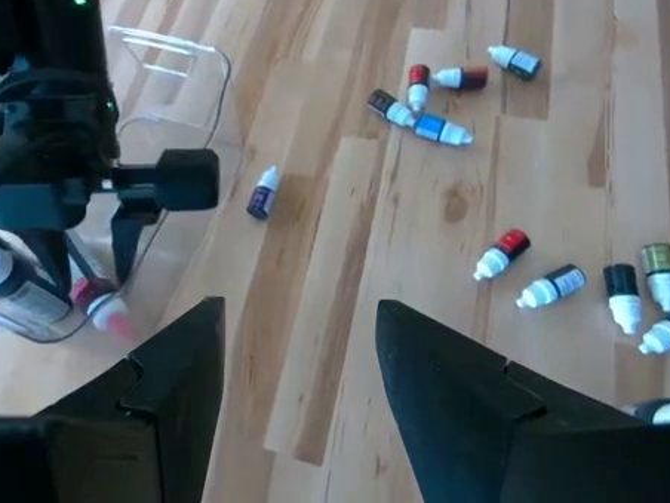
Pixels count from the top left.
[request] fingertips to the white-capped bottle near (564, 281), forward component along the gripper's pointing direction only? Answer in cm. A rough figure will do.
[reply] Roughly 22 cm.
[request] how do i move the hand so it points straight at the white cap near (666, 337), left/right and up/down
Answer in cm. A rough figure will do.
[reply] Needs 26 cm to the right and 12 cm down to point at the white cap near (666, 337).
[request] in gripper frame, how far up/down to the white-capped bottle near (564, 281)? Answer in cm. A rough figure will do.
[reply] For the arm to point straight at the white-capped bottle near (564, 281), its up/down shift in the tool frame is 9 cm down.
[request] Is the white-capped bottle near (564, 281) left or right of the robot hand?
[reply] Right.
